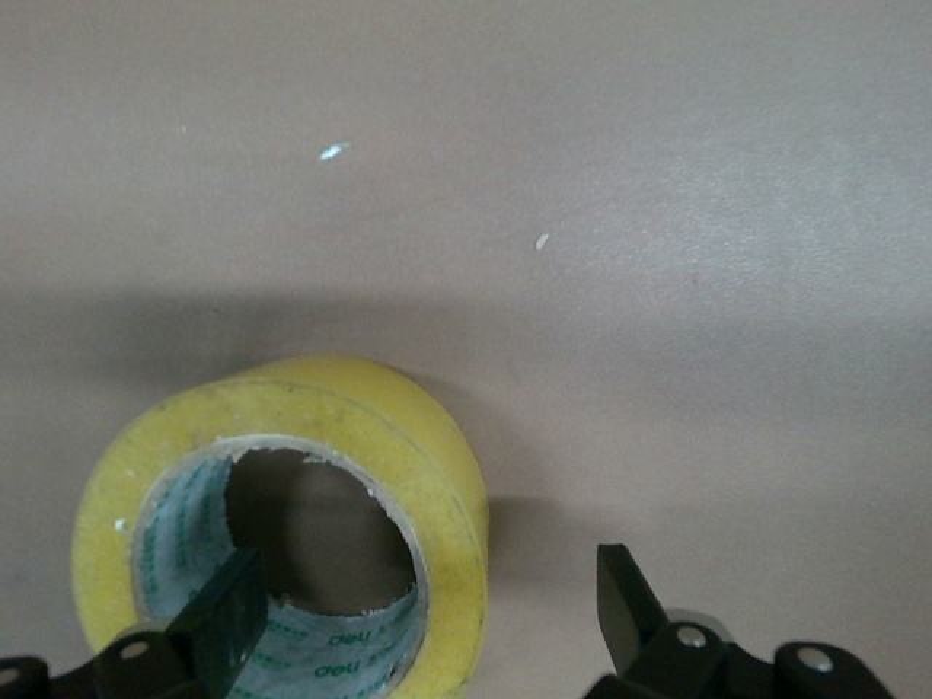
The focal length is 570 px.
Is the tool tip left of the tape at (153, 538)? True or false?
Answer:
false
